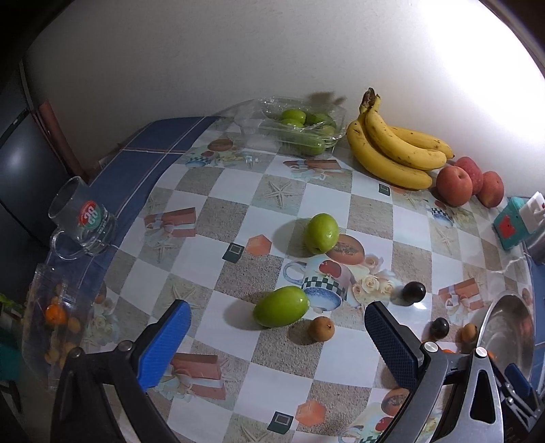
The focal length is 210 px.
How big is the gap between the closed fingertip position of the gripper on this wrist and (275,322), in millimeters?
71

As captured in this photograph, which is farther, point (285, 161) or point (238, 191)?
point (285, 161)

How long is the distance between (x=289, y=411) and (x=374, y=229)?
0.795ft

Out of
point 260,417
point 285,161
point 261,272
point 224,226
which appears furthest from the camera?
point 285,161

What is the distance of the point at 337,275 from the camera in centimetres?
23.2

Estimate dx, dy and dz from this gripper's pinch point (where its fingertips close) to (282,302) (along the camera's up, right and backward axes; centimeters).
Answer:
(-2.2, 0.6, -5.7)

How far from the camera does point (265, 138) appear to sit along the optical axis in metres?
0.369

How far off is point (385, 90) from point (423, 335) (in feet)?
1.371

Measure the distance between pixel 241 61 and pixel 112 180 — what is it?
387 millimetres

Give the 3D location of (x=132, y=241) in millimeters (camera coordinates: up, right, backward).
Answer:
(-2, -220, -267)

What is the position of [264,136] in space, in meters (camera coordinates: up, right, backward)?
(0.198, -0.023, -0.365)

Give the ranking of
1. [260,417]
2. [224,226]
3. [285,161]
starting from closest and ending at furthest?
[260,417] < [224,226] < [285,161]

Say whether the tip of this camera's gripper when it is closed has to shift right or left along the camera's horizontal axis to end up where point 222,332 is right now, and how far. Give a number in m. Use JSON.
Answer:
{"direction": "left", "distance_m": 0.057}

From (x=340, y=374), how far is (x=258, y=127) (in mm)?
376

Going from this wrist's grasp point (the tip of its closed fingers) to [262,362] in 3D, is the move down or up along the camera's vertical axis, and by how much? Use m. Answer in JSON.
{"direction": "down", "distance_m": 0.090}

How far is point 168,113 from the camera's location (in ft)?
1.501

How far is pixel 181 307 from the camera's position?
9.6cm

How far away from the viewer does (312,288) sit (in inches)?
8.92

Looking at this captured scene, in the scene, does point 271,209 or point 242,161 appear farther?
point 242,161

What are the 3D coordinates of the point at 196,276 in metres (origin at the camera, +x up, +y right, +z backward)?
(-0.044, -0.096, -0.238)

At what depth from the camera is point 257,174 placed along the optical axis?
0.312 metres

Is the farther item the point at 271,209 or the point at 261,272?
the point at 271,209

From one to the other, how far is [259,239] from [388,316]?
0.632 feet

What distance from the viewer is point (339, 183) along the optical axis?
300 millimetres

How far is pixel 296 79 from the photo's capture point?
0.333 meters

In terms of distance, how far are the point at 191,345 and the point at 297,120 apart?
0.407 meters

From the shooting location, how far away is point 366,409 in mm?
151
